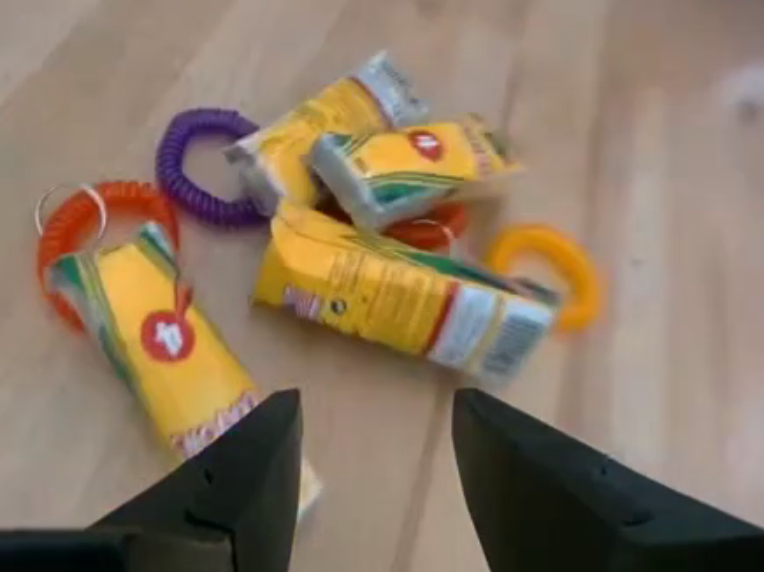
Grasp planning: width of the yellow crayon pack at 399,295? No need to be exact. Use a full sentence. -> To grasp the yellow crayon pack at 399,295, the gripper must open about 3 cm.
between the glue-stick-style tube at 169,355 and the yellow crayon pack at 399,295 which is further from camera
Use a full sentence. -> Comparing the glue-stick-style tube at 169,355 with the yellow crayon pack at 399,295, the object at greater depth is the yellow crayon pack.
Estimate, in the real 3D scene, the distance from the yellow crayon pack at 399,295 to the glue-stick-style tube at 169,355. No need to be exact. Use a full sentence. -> As the crow flies, the yellow crayon pack at 399,295 to the glue-stick-style tube at 169,355 is 7 cm.
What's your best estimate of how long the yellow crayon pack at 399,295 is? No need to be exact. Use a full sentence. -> In the real world, the longest dimension of the yellow crayon pack at 399,295 is about 9 cm.
